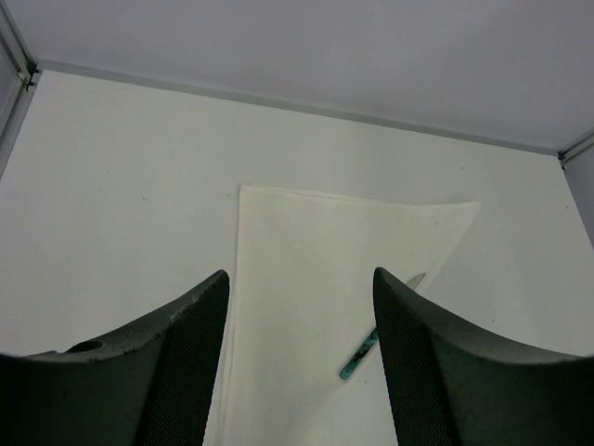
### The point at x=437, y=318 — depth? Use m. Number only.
0.092

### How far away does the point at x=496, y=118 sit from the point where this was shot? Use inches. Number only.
31.3

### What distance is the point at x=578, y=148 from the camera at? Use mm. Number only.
884

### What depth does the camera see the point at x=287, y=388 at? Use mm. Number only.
504

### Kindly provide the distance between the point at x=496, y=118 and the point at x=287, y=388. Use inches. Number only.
27.8

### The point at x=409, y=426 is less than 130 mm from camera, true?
yep

